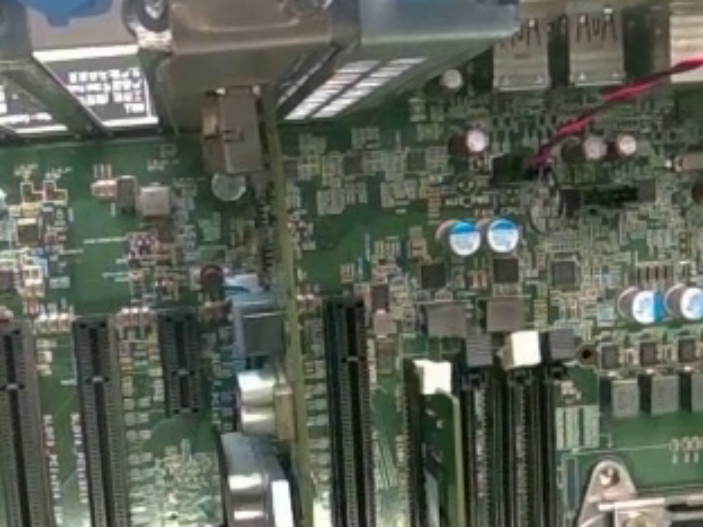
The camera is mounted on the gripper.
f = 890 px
> How far off is the motherboard at pixel (571, 264) from whoever took this picture?
(a) 42 cm
(b) 23 cm
(b)
> How far off is the gpu at pixel (262, 523) from whoever took this picture?
(a) 13 cm
(b) 6 cm
(a)
> How far off is the surface at (334, 462) from whoever took this picture?
(a) 11 cm
(b) 7 cm
(c) 22 cm
(d) 16 cm
(c)
> How far off is the surface at (643, 422) from whoever took this picture?
(a) 17 cm
(b) 24 cm
(b)
> How far off is the surface at (104, 25) from whoever took this picture?
(a) 7 cm
(b) 5 cm
(c) 11 cm
(c)
> How far off is the surface at (111, 66) from whoever took this picture?
(a) 6 cm
(b) 28 cm
(c) 13 cm
(c)
